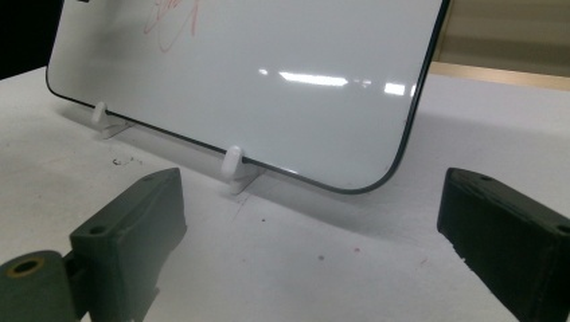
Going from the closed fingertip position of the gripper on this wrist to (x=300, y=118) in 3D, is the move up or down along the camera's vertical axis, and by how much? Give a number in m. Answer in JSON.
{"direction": "up", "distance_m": 0.034}

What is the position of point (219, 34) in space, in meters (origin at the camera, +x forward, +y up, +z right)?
(0.226, 0.098, -0.050)

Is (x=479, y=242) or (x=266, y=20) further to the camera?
(x=266, y=20)

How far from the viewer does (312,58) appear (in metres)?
0.190

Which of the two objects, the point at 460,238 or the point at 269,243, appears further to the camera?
the point at 269,243

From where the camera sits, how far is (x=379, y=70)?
0.560 feet

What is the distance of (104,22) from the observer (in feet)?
0.968

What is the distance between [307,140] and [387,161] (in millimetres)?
51

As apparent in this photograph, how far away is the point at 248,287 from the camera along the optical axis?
0.525ft

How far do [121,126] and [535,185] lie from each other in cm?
36.2

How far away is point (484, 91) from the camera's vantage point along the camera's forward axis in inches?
12.33

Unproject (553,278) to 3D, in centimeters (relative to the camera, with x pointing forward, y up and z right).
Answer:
(6.1, -2.5, 5.6)

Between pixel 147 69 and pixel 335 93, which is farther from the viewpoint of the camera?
pixel 147 69

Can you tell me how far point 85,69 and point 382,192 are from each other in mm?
317

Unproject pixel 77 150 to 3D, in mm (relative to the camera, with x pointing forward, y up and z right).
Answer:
(279, 9, -199)

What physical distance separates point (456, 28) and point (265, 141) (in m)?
1.413

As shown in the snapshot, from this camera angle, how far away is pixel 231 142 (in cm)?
21.1

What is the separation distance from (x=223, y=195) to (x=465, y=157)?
0.192 m

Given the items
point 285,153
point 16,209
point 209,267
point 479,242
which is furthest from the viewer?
point 16,209

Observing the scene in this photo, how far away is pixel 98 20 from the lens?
300 millimetres

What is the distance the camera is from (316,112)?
0.185 metres

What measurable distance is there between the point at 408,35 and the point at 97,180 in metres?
0.254

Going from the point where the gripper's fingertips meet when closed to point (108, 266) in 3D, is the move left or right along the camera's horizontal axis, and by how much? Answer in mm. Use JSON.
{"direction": "left", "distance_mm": 45}

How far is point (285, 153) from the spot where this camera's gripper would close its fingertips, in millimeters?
81

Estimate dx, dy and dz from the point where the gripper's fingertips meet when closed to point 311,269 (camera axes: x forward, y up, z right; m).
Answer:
(0.054, -0.055, 0.006)

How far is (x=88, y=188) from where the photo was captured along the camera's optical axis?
0.769ft

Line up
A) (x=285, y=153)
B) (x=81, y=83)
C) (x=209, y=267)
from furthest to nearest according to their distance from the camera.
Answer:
1. (x=81, y=83)
2. (x=285, y=153)
3. (x=209, y=267)
